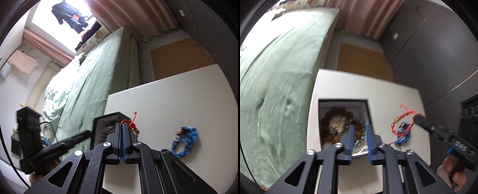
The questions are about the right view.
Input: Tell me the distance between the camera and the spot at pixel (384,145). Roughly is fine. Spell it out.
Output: three inches
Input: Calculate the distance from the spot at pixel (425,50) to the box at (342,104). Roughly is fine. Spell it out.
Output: thirty-five inches
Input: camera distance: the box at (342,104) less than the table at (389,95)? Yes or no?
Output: yes
